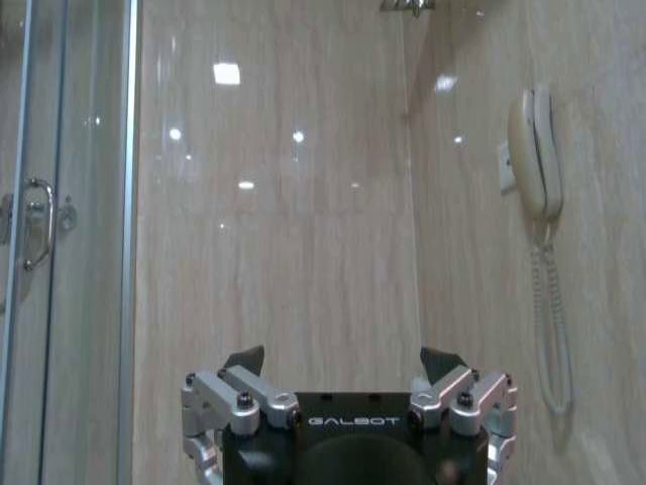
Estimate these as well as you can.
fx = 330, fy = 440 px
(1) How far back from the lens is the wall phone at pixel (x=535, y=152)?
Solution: 0.629 metres
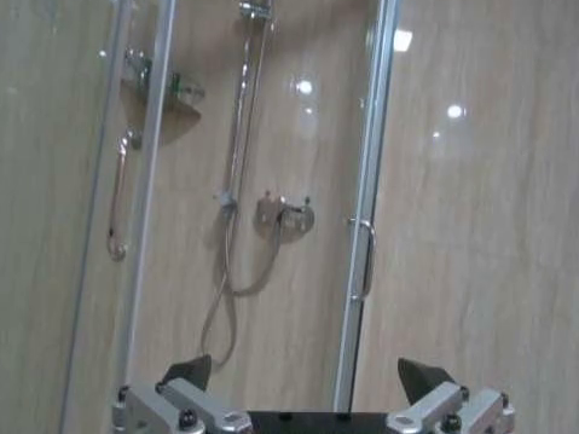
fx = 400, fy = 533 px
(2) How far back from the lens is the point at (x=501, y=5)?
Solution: 1.381 metres
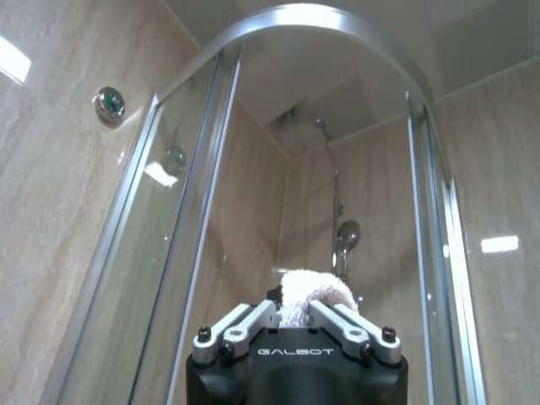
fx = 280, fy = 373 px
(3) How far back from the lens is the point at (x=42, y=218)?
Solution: 0.746 metres
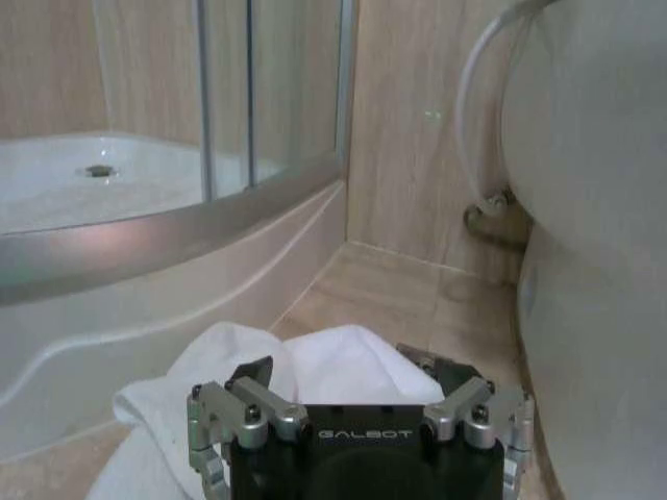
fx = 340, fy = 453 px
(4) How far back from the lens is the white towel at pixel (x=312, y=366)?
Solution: 0.476 metres
